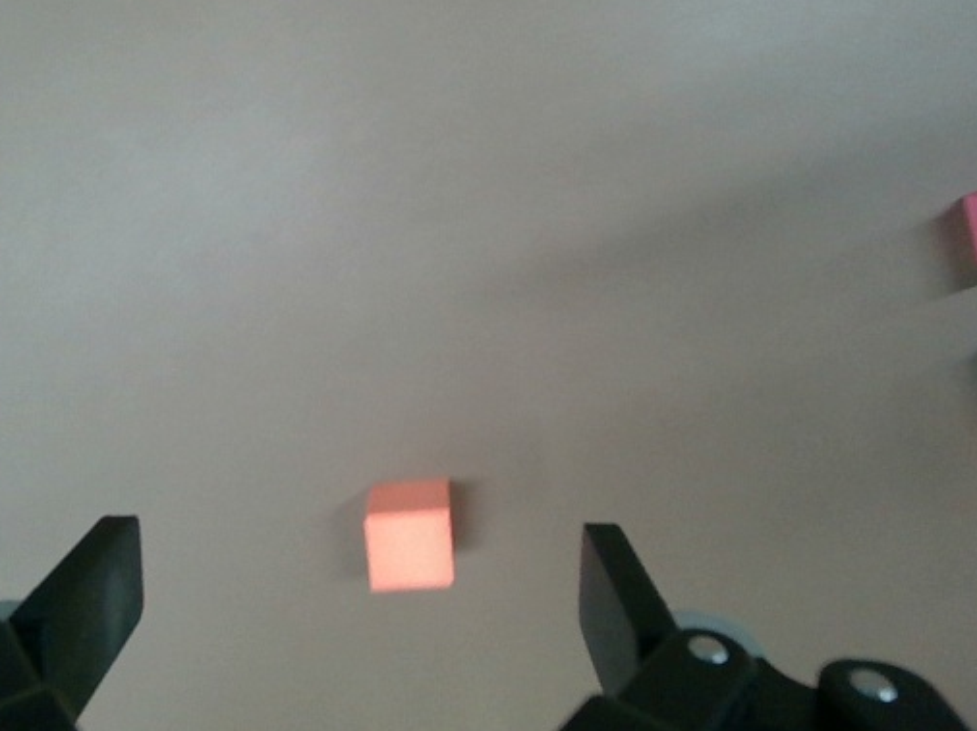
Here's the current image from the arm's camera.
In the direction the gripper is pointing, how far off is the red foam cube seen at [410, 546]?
38.1 centimeters more.
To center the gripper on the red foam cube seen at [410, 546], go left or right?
My answer: right.
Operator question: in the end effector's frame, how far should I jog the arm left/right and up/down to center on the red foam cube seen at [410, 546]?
It's 1.0 centimeters to the right and 17.1 centimeters down in the gripper's frame.
